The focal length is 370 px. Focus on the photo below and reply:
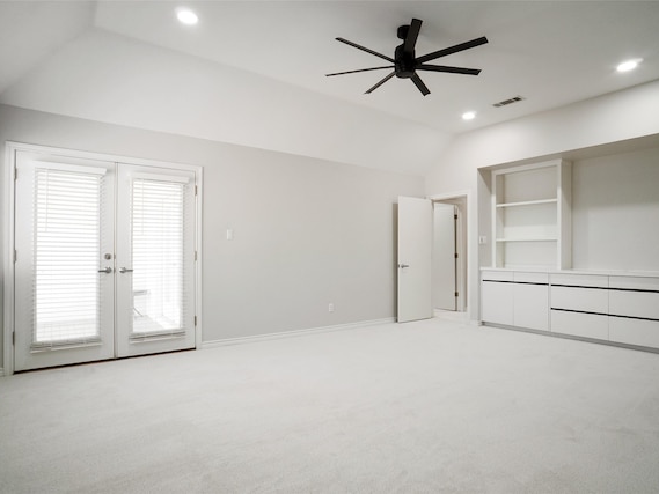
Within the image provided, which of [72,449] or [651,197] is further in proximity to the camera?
[651,197]

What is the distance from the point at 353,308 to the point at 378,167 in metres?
2.21

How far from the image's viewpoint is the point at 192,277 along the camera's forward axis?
14.0 feet

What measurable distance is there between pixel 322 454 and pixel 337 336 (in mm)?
2961

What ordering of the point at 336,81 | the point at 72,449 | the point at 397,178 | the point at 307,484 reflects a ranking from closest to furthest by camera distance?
1. the point at 307,484
2. the point at 72,449
3. the point at 336,81
4. the point at 397,178

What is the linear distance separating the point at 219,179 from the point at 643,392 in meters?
4.51

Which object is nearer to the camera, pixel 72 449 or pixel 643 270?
pixel 72 449

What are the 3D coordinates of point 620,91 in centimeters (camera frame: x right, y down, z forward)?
(325, -174, 410)

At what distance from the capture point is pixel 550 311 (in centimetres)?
484

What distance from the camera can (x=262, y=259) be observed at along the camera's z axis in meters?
4.73

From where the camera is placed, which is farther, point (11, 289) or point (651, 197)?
point (651, 197)

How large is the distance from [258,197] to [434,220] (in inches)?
162

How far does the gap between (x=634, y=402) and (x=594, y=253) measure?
2733 mm

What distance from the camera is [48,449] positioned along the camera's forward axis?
212 centimetres

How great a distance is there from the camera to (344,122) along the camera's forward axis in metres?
4.87

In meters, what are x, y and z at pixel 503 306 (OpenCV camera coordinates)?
(2.52, 0.86, 5.34)

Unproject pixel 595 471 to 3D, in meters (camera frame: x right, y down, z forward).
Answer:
(1.33, 1.13, 1.84)

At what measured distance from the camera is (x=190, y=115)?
4052mm

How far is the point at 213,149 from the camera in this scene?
4.41m

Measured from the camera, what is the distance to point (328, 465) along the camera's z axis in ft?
6.30

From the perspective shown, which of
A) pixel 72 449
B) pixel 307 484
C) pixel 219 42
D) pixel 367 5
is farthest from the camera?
pixel 219 42

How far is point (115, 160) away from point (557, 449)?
440 centimetres

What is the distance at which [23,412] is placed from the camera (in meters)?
2.60
